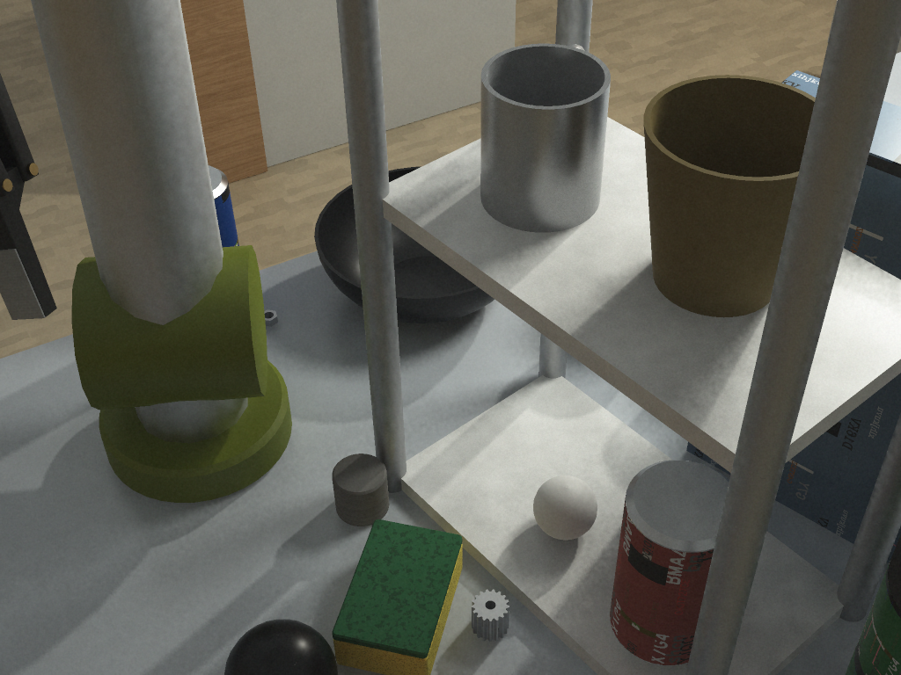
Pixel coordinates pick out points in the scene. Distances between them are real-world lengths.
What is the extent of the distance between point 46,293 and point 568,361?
55.4 cm

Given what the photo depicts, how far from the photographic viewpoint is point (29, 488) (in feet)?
2.755

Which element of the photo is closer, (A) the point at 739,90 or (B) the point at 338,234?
(A) the point at 739,90

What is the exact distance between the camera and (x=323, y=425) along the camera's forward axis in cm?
88.1

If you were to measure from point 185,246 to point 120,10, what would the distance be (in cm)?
15.6

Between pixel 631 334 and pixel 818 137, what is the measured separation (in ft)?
0.659

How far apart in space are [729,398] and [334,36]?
6.840ft

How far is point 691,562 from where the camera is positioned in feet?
2.084

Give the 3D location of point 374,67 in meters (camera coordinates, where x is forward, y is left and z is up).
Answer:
(0.604, 0.040, 0.141)

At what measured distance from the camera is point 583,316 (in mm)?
584

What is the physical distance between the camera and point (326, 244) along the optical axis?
97.8cm

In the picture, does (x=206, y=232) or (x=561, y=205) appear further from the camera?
(x=206, y=232)

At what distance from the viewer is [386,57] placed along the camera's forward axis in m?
2.575

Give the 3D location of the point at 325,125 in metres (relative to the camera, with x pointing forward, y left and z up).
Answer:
(2.603, 0.279, 0.476)

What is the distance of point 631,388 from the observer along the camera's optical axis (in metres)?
0.554

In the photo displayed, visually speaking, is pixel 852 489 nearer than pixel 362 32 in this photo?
No

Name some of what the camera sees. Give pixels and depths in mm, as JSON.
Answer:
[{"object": "sponge", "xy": [399, 599], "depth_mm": 723}, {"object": "cup", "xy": [716, 212], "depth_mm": 528}]

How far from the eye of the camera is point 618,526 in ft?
2.593
